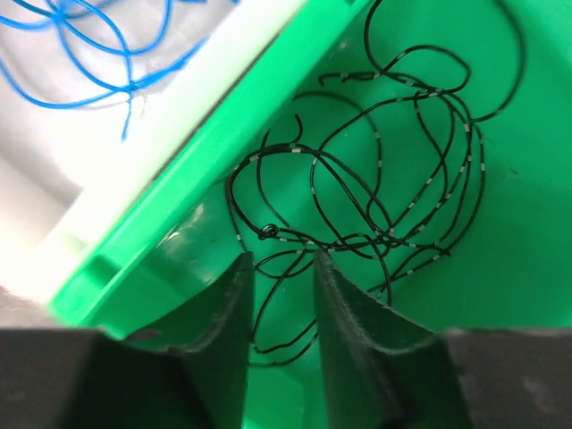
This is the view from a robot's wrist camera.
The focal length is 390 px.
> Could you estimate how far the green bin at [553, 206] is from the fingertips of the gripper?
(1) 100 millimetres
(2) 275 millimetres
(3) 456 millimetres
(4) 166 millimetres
1
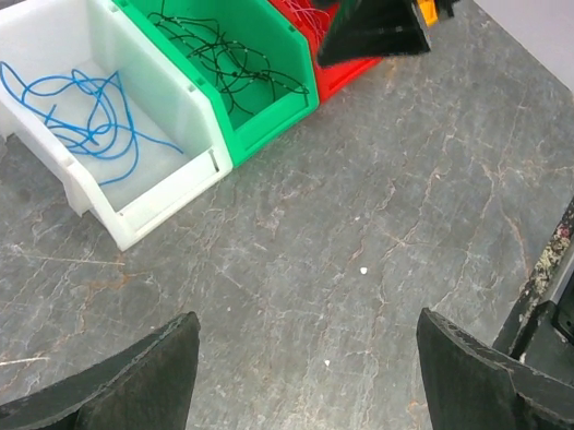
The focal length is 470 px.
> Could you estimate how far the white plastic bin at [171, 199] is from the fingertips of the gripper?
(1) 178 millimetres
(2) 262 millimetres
2
